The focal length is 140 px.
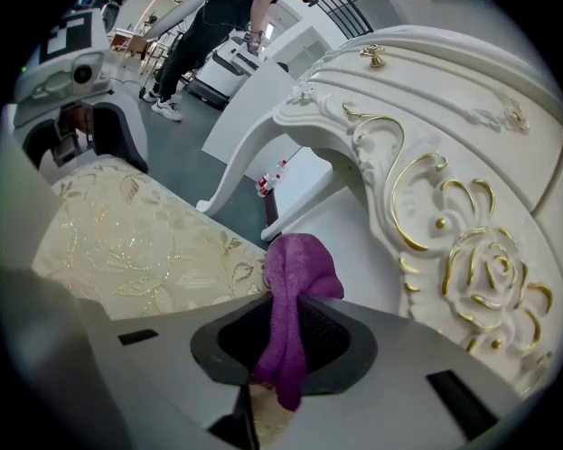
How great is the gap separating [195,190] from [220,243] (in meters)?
0.757

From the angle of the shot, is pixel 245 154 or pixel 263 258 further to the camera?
pixel 245 154

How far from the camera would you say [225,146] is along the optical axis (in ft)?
2.850

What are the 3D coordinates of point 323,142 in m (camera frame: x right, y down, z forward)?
(0.052, -0.106, 0.154)

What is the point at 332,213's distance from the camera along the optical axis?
577 millimetres

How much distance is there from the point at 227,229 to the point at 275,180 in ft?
3.106

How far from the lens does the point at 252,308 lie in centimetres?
7.8

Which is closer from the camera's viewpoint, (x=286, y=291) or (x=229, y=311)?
(x=229, y=311)

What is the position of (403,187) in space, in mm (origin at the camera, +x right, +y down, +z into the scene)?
(67, -21, 58)

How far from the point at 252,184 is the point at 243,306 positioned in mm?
1094

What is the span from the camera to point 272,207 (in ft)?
3.165

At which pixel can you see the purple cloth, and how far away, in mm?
[296, 264], 117 mm

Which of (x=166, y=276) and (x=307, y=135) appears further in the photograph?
(x=307, y=135)

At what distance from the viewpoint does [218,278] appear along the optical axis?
9.0 cm

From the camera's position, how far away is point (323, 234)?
58.1cm

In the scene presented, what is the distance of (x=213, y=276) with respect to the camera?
0.291 ft

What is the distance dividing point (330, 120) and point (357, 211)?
0.451m

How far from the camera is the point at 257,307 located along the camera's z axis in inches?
3.17
